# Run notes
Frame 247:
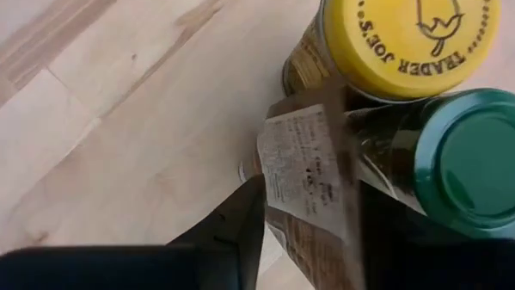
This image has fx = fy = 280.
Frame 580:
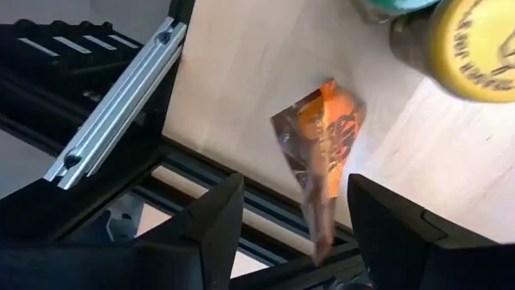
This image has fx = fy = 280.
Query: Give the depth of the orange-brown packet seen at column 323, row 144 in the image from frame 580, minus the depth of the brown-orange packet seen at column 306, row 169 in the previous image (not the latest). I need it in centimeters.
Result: 3.7
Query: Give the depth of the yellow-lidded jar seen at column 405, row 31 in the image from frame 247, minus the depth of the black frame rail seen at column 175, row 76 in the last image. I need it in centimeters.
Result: -17.3
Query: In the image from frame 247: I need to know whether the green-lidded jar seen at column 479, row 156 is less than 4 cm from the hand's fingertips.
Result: no
